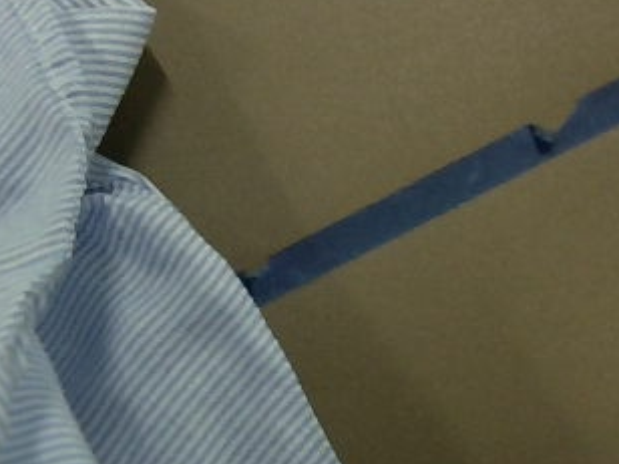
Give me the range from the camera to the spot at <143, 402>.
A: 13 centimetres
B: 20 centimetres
B: 20 centimetres
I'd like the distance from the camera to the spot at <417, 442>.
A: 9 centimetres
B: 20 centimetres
B: 20 centimetres
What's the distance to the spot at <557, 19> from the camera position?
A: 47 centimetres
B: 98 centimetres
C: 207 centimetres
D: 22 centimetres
D: 22 centimetres
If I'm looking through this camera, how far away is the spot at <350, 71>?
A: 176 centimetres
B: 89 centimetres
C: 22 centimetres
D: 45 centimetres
C: 22 centimetres
